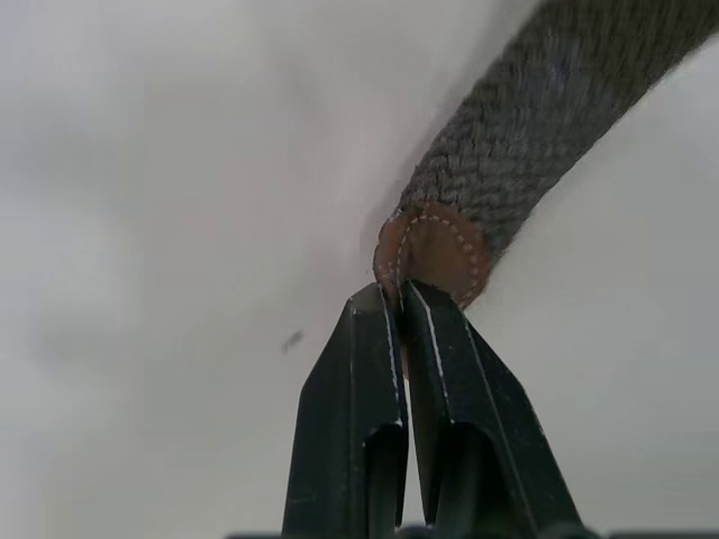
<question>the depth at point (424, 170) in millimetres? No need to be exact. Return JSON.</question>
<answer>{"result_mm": 104}</answer>
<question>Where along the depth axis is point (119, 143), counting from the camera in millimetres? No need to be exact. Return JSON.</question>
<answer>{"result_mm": 106}</answer>
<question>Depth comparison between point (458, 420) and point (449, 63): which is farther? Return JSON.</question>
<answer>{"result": "point (449, 63)"}</answer>
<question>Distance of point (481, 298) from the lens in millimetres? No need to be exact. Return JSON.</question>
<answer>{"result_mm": 104}</answer>
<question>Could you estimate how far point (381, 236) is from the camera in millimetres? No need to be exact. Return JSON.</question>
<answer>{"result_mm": 105}</answer>
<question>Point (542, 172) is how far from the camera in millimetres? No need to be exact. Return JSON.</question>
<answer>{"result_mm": 102}</answer>
